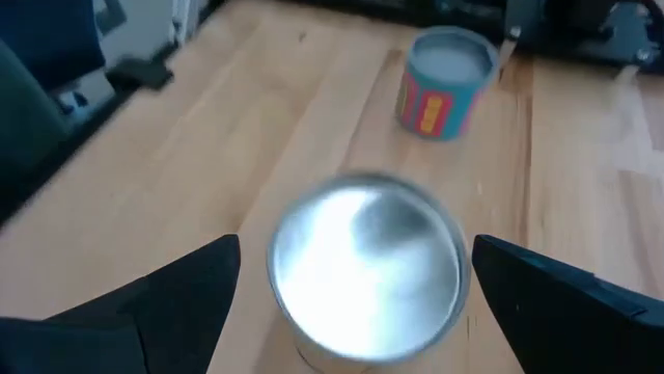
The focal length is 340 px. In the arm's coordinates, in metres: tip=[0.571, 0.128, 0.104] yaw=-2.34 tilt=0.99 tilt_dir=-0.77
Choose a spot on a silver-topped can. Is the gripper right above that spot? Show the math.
Silver-topped can: pixel (365, 272)
Spot straight below the gripper: (358, 263)
Error right in the picture ≈ 0.003 m
Error up in the picture ≈ -0.003 m
Picture right, in the arm's axes = (cos(yaw), sin(yaw)) = (cos(-2.34), sin(-2.34)) = (-0.696, -0.718)
Picture up, in the arm's axes = (-sin(yaw), cos(yaw)) = (0.718, -0.696)
Move = error right × picture right + error up × picture up = 0.003 × (-0.696, -0.718) + (-0.003) × (0.718, -0.696) = (-0.004, 0.000) m
Target = tip + move = (0.571, 0.128) + (-0.004, 0.000) = (0.567, 0.128) m
Length of the move = √((-0.004)² + 0.000²) = 0.004 m
Lined up (within 0.02 m)? 0.004 < 0.02, so yes
